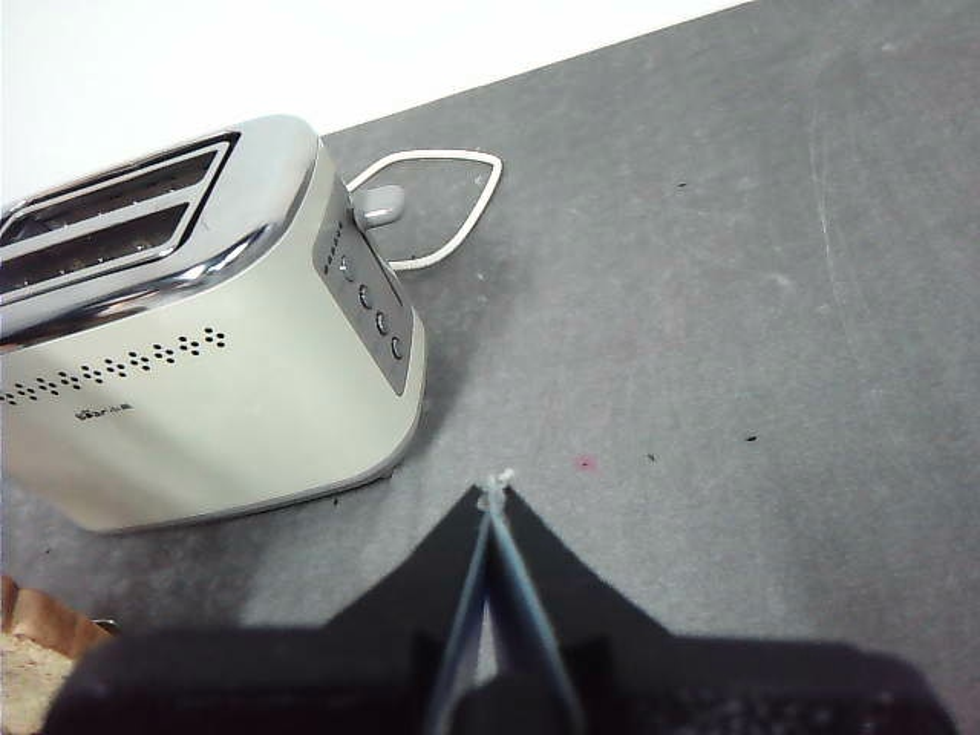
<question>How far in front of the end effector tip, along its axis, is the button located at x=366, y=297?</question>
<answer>25.3 centimeters</answer>
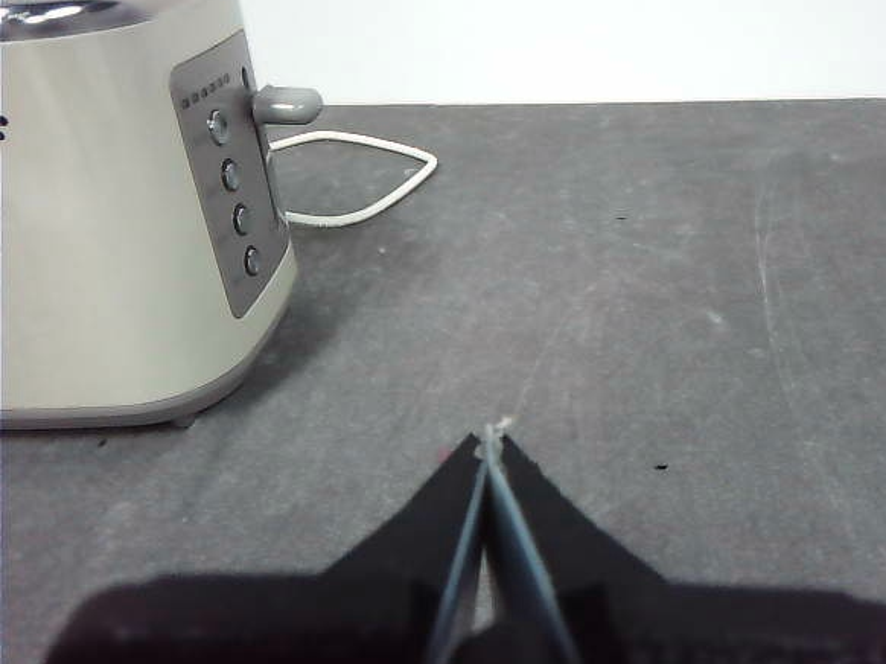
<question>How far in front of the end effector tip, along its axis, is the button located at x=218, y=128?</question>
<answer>17.9 centimeters</answer>
